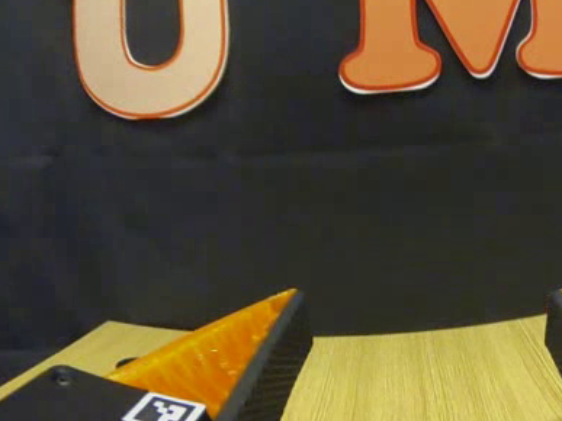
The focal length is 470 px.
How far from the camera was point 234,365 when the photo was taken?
97mm

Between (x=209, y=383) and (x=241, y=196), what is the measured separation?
54.6 centimetres

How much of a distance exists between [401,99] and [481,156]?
125 millimetres

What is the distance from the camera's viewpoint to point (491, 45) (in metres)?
0.459

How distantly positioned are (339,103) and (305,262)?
250 mm

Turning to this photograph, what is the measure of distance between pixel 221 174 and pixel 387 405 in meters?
0.396

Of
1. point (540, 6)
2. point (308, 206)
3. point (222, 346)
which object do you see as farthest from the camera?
point (308, 206)

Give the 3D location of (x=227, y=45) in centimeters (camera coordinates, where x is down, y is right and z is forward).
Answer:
(-22.8, -7.6, 55.4)

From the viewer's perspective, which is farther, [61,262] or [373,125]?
[61,262]

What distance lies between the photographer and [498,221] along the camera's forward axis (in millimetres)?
542

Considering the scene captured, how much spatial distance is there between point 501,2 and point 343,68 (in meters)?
0.211

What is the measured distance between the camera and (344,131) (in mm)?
552

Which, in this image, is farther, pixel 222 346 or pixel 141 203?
pixel 141 203

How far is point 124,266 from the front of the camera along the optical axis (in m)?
0.751

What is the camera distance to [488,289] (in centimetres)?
58.5

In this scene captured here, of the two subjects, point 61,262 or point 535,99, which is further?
point 61,262

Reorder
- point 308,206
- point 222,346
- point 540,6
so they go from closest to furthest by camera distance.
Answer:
point 222,346, point 540,6, point 308,206

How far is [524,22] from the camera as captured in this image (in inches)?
17.13

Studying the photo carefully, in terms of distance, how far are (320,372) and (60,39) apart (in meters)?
0.667

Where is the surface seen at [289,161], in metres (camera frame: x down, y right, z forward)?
(-0.069, 0.011, 0.589)

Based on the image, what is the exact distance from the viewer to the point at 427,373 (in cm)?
56.6

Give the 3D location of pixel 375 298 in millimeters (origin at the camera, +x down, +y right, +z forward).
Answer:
(142, 123, 636)

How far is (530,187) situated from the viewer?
20.15 inches
